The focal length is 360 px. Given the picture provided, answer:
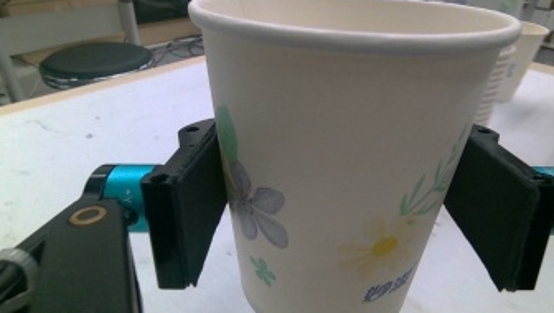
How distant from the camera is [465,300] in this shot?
0.607 feet

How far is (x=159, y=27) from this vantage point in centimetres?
254.5

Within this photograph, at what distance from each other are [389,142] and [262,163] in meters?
0.024

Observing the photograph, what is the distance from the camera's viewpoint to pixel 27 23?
1627 millimetres

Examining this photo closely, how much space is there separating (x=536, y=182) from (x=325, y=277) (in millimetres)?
47

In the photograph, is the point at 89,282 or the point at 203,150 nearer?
the point at 89,282

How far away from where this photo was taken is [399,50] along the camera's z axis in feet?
0.163

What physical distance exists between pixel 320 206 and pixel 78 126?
332mm

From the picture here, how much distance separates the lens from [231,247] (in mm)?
217

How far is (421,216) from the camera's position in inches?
2.97

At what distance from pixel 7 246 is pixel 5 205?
42 mm

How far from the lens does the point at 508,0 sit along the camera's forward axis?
0.218 meters

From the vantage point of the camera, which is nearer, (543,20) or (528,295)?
(528,295)

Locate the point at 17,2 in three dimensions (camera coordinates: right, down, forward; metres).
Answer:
(-1.201, -0.718, 1.706)

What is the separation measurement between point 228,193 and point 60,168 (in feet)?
0.805

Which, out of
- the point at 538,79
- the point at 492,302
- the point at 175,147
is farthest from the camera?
the point at 538,79

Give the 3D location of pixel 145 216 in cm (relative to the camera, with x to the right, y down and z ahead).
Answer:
(-2.6, 1.2, 7.4)

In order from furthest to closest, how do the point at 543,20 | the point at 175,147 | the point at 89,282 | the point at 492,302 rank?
the point at 543,20 > the point at 175,147 > the point at 492,302 > the point at 89,282

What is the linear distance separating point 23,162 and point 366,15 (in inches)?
11.59

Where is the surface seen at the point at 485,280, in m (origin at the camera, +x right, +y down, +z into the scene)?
(0.117, 0.070, 0.195)

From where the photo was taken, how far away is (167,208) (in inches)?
2.83

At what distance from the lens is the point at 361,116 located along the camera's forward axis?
56 mm

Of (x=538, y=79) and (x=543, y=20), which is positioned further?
(x=543, y=20)
